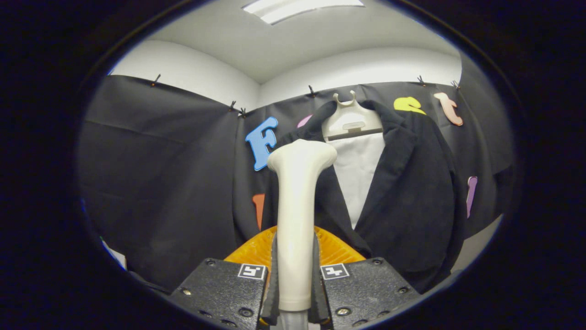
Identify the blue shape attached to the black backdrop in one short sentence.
It is a blue letter F.
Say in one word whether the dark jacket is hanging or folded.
Hanging
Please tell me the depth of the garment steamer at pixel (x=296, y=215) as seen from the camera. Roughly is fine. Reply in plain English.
The camera is 114 millimetres from the garment steamer at pixel (x=296, y=215).
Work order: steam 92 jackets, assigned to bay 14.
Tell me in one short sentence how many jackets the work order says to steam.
The work order says to steam 92 jackets.
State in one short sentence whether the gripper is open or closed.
The gripper is closed around a white handled object.
